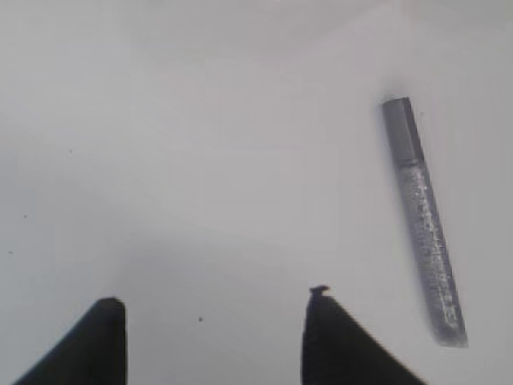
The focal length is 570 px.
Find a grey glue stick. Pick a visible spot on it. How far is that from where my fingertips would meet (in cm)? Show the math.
Where the fingertips would meet: at (216, 339), depth ~ 12.0 cm
Grey glue stick: at (424, 219), depth ~ 28.1 cm
Forward = object depth - fingertip depth = 28.1 - 12.0 = 16.1 cm
Right of the fingertips ~ 10.4 cm
Down from the fingertips ~ -1.6 cm
Distance = sqrt(forward**2 + right**2 + down**2) = sqrt(16.1**2 + 10.4**2 + (-1.6)**2) = 19.2 cm
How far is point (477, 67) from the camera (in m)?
0.292
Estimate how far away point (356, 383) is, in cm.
8.5
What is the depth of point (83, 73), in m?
0.254
